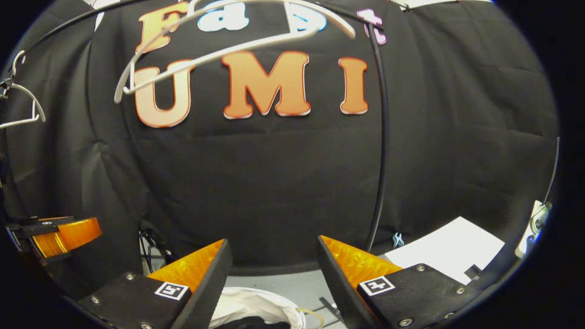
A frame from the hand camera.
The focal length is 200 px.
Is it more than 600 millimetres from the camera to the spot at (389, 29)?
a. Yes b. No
a
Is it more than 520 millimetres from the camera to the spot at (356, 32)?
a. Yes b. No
a
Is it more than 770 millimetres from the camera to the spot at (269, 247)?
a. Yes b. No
a
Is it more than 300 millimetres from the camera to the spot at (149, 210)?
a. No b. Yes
b
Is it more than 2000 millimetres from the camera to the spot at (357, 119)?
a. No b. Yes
a
